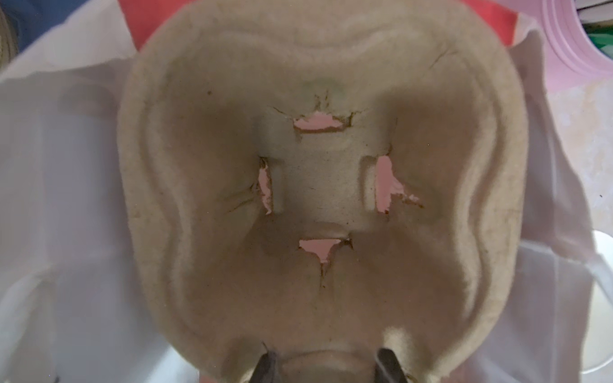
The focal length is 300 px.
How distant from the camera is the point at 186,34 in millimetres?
73

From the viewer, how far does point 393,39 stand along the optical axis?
7.4 centimetres

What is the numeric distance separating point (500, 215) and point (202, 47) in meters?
0.084

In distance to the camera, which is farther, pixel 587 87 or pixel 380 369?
pixel 587 87

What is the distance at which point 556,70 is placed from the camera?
8.81 inches

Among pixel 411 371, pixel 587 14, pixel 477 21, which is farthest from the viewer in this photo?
pixel 587 14

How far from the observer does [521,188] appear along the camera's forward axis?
0.248 ft

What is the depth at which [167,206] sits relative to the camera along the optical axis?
0.084 metres

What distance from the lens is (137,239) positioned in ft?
0.273

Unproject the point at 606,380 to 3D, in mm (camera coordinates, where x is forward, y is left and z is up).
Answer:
(387, -412, -244)

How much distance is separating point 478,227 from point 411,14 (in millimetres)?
50

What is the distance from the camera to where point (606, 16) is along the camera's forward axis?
0.170 meters

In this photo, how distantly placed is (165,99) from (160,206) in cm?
2.6

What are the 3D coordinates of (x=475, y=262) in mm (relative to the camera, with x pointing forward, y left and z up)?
(74, -43, -17)

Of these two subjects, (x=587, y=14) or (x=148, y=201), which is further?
(x=587, y=14)

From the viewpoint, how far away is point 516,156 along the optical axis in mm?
74

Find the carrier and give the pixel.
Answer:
[319, 177]

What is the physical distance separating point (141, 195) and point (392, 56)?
73 mm
